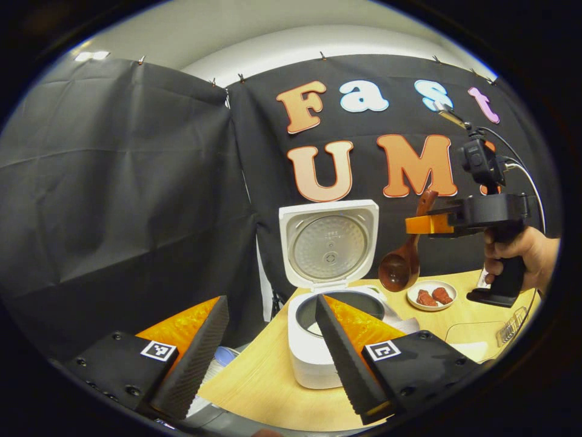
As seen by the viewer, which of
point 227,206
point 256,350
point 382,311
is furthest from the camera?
point 227,206

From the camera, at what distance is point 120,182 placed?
0.428m

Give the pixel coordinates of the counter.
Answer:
(270,382)

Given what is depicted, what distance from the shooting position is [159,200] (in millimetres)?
572

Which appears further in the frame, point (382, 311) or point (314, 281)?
point (314, 281)

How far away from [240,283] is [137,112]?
1.052 metres

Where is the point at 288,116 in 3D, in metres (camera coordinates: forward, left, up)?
(0.922, 0.000, 0.624)

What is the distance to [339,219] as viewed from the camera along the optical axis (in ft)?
1.436

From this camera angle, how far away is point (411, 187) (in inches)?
28.16

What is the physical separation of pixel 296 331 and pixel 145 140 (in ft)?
2.710

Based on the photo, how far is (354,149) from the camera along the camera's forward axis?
805 millimetres

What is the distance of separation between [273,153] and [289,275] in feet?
2.567

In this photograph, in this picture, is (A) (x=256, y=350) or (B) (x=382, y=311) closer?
(B) (x=382, y=311)

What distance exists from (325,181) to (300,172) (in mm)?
140

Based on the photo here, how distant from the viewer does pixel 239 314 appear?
94.5cm

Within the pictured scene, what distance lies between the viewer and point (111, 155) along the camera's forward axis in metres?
0.386

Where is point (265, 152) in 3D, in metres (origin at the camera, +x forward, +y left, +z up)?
(1.022, 0.133, 0.423)

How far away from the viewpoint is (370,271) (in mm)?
849
